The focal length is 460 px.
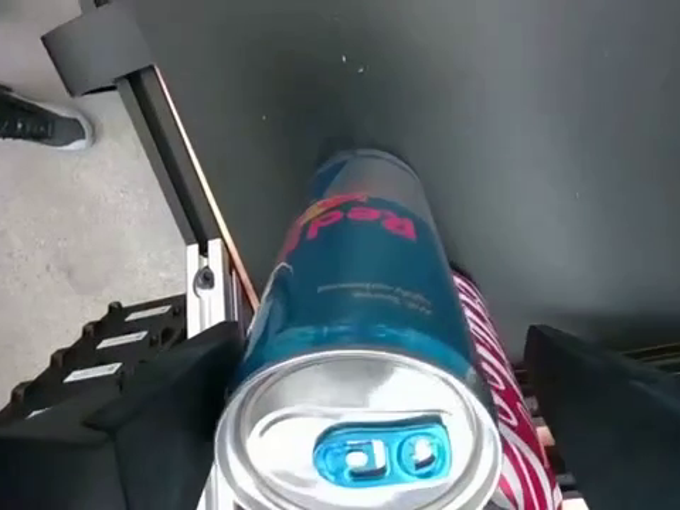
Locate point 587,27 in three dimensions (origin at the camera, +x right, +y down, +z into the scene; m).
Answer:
(0.090, -0.083, 0.166)

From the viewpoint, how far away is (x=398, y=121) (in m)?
0.185

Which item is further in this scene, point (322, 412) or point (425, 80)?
point (425, 80)

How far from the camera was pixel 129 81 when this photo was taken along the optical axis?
18.6 cm

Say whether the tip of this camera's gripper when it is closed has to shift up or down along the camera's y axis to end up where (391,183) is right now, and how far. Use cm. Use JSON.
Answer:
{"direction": "up", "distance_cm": 4.2}

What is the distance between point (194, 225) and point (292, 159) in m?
0.056

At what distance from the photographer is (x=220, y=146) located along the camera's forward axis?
0.638 ft

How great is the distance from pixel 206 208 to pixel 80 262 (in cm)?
108.5

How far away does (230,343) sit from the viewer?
9.6 centimetres

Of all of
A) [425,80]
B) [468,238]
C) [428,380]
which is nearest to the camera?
[428,380]

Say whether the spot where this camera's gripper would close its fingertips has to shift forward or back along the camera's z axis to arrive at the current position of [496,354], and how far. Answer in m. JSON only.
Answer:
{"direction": "forward", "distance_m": 0.047}

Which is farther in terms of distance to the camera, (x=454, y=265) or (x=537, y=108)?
(x=454, y=265)

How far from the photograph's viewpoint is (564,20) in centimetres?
16.6

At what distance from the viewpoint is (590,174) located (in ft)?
0.613

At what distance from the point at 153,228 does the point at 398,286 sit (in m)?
1.085

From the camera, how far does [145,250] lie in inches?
43.18

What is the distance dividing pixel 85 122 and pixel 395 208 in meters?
1.087

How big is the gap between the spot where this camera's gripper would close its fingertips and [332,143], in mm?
105

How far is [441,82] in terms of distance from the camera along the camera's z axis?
17.8cm

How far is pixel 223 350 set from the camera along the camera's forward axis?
92 millimetres

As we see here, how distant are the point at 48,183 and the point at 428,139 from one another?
3.697ft

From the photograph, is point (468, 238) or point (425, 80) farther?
point (468, 238)

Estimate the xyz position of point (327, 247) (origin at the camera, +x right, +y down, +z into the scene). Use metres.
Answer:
(-0.003, -0.002, 0.102)

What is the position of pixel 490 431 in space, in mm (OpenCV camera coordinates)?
(25, 30, 77)

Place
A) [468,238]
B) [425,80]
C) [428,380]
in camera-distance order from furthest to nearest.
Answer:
[468,238]
[425,80]
[428,380]

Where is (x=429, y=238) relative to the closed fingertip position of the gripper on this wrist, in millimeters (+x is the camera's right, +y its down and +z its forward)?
(12, -23, 7)

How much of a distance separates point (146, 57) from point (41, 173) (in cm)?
106.2
